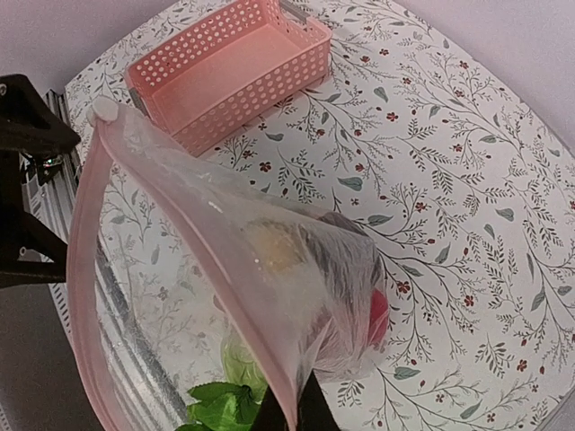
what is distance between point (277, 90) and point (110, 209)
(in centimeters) 32.8
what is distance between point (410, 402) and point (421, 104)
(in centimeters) 41.6
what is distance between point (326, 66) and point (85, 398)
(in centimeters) 65.5
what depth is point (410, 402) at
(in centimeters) 30.1
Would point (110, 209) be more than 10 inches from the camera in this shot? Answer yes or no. Yes.
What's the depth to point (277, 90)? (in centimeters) 42.3
